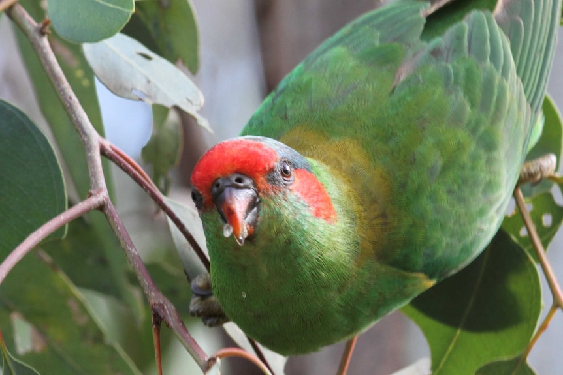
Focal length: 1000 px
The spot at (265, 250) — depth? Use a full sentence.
The distance between the camera and the spot at (265, 250) comes out to 22.2 cm.

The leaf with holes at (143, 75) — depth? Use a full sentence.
The distance between the camera and the leaf with holes at (143, 75) comes out to 26.4 cm.

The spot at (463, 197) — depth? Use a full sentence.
The distance between the camera and the spot at (463, 197) comes out to 26.5 cm.

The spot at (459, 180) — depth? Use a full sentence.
The distance between the camera and the spot at (459, 180) comes out to 26.5 cm.

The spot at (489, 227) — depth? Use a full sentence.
The distance between the camera and the spot at (489, 227) comes out to 27.2 cm.

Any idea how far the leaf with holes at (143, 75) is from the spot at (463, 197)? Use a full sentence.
The leaf with holes at (143, 75) and the spot at (463, 197) sit about 9.1 cm from each other.

